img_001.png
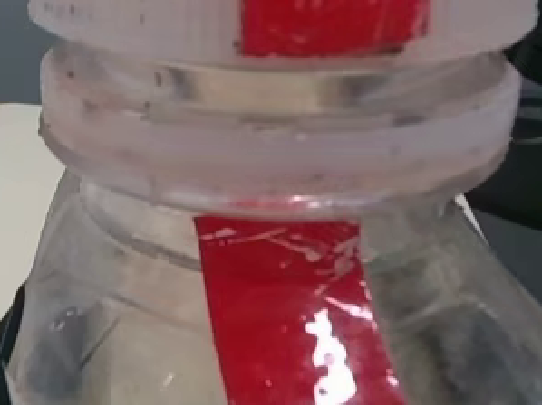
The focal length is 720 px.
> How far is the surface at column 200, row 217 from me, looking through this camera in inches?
2.4 inches
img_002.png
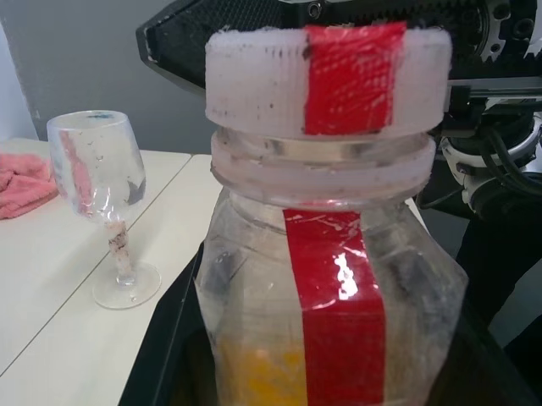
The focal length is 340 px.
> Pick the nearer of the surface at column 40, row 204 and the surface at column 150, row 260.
The surface at column 150, row 260
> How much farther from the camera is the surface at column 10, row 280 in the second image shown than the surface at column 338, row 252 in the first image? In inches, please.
10.9 inches
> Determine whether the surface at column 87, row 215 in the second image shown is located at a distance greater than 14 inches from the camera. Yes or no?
No
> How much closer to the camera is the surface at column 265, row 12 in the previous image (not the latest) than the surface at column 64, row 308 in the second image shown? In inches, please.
10.0 inches
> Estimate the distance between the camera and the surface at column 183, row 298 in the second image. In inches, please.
2.6 inches
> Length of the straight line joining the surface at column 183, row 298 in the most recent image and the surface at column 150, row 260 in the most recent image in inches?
13.1 inches
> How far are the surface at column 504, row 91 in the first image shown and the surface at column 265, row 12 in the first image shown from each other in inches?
0.9 inches
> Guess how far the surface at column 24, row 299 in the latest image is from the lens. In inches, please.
12.5 inches
